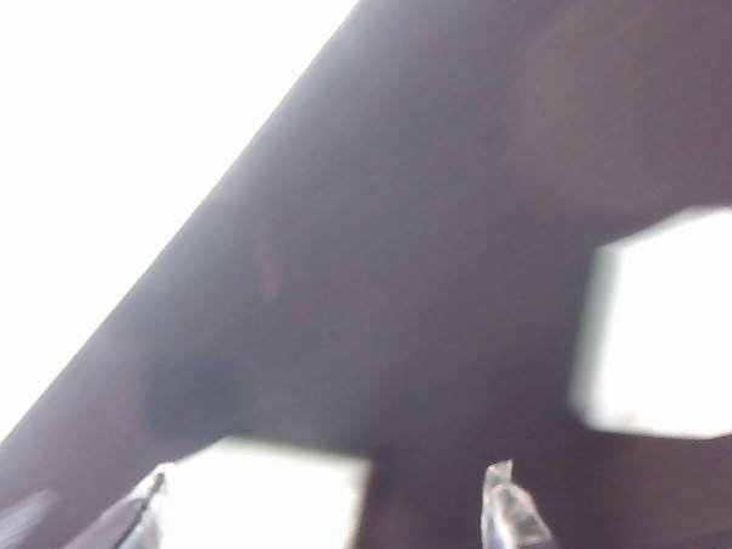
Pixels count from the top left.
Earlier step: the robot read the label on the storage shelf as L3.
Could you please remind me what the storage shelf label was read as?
The storage shelf label was read as L3.
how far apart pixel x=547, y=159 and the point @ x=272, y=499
0.123m
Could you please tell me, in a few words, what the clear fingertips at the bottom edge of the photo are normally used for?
Gripping and holding objects
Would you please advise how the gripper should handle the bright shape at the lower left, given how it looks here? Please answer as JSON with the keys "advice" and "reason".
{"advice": "Move slowly and get a clearer view before trying to grasp it.", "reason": "It is overexposed and blurry, so it is unclear whether it is a solid object or an opening."}
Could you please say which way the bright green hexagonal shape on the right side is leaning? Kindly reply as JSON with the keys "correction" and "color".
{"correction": "The shape on the right side is not green; it looks bright white.", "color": "white"}
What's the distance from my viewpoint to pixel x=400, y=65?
0.148m
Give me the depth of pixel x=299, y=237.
0.155m
